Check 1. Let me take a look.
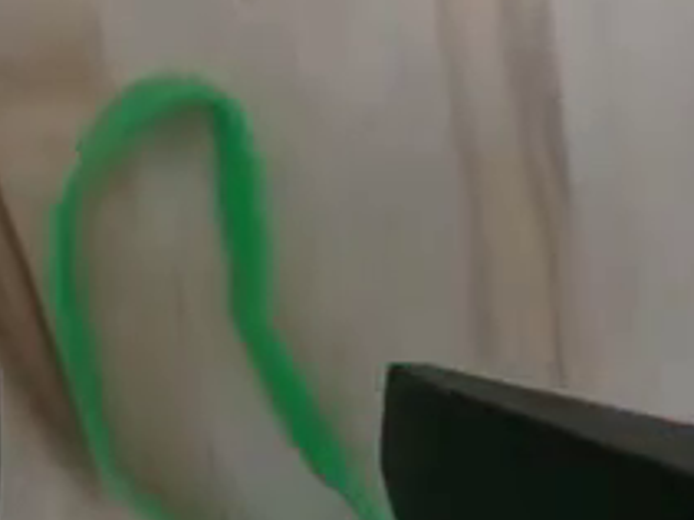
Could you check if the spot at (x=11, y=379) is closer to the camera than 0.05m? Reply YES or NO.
NO
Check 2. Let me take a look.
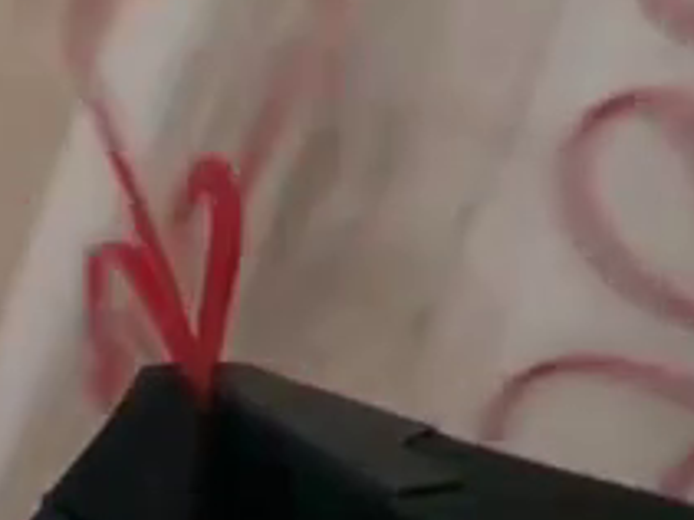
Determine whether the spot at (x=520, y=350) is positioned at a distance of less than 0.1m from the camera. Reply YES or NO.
NO
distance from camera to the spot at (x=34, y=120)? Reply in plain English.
Estimated at 0.206m.
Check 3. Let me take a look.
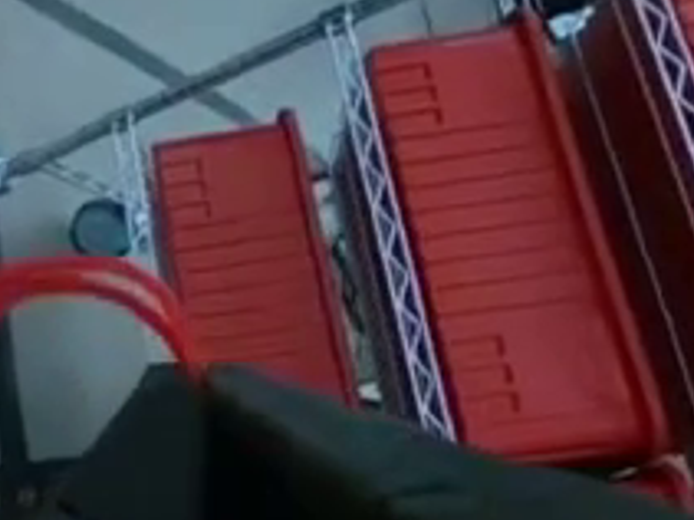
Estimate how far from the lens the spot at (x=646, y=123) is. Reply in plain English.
The spot at (x=646, y=123) sits about 1.281m away.
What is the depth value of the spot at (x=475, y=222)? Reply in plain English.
Its depth is about 1.305m.
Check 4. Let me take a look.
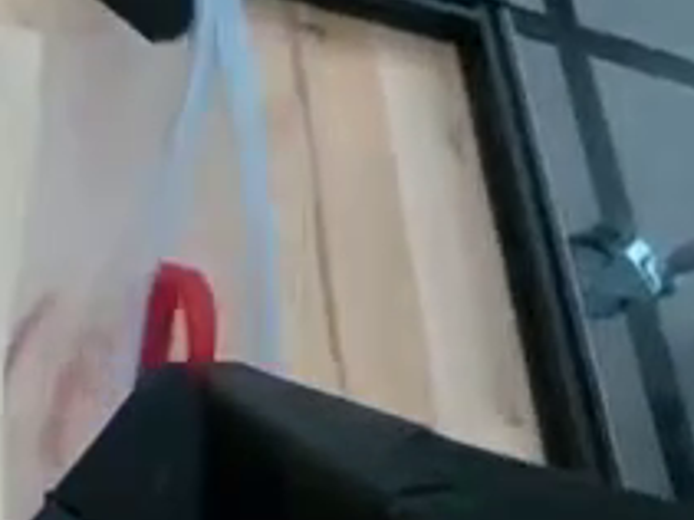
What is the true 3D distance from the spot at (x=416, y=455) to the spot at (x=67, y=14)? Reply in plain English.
0.411m or so.
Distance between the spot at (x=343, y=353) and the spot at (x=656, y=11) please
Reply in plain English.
That's roughly 1.910m.
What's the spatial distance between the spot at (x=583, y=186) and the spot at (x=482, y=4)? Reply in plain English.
About 1.273m, straight-line.
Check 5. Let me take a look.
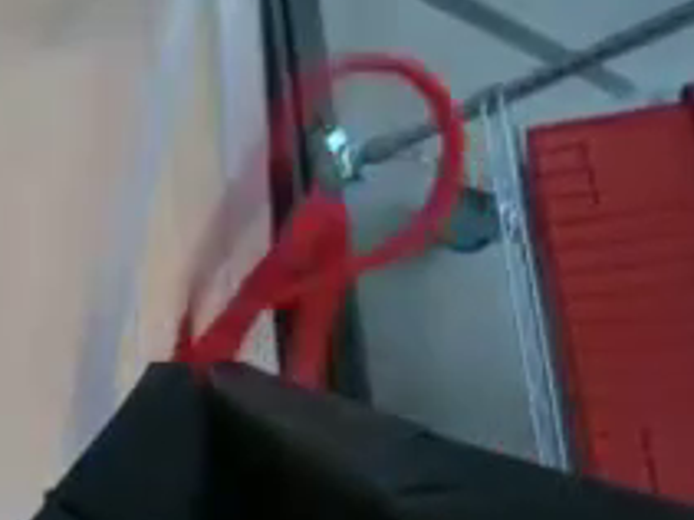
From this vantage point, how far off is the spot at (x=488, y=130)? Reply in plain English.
Roughly 1.474m.
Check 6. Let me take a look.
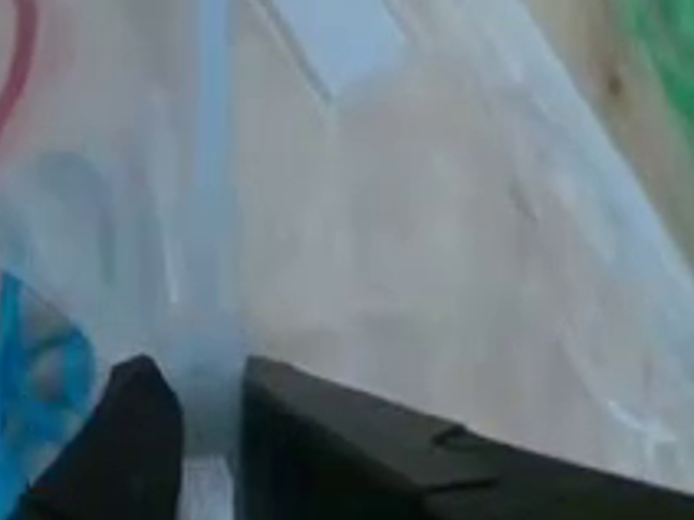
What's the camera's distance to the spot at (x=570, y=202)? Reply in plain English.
0.238m from the camera.
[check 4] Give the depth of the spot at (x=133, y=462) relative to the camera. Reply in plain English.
Looks like 0.079m.
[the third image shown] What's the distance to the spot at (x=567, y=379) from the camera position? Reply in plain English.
Approximately 1.258m.
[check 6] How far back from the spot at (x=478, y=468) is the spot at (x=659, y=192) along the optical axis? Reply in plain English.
0.167m.
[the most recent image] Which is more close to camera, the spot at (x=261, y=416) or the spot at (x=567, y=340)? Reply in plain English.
That would be the spot at (x=261, y=416).
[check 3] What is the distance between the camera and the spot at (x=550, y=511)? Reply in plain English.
The camera is 0.069m from the spot at (x=550, y=511).
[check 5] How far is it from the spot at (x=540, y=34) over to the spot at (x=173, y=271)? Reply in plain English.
My estimate is 2.223m.
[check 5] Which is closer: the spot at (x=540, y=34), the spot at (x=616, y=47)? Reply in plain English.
The spot at (x=616, y=47), it seems.
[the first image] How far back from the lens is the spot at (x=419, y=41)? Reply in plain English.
Close to 0.117m.
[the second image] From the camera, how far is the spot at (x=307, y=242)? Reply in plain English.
I'd say 0.201m.
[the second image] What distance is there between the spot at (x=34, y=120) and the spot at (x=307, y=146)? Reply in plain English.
My estimate is 0.054m.
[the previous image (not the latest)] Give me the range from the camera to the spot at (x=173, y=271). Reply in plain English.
It's roughly 0.452m from the lens.
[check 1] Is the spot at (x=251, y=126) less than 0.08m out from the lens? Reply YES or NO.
NO
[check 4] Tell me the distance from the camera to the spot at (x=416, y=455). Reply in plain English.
0.080m, roughly.
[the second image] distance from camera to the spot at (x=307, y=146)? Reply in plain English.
Somewhere near 0.204m.
